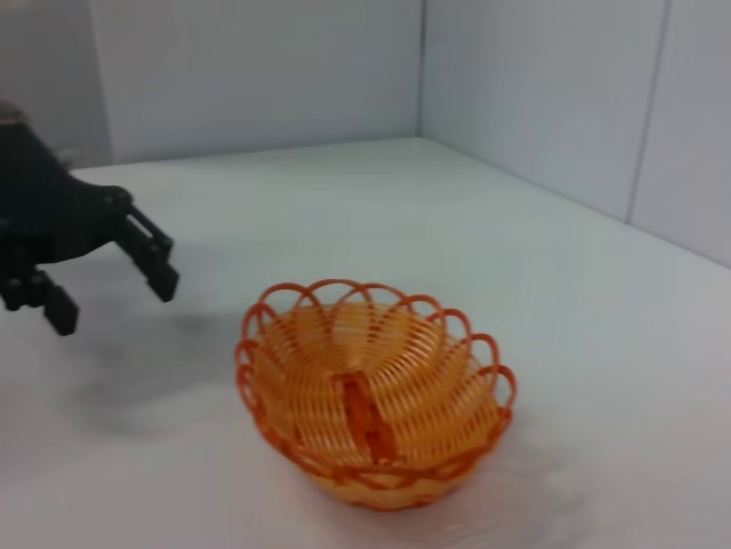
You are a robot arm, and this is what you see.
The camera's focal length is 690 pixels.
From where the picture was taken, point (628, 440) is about 34.9 centimeters away.
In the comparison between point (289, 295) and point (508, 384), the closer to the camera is point (508, 384).
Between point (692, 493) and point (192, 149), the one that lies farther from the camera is point (192, 149).
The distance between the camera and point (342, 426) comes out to 34.4 centimeters.
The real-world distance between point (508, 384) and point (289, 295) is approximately 18.1 centimeters.
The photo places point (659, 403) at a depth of 37.9 centimeters.
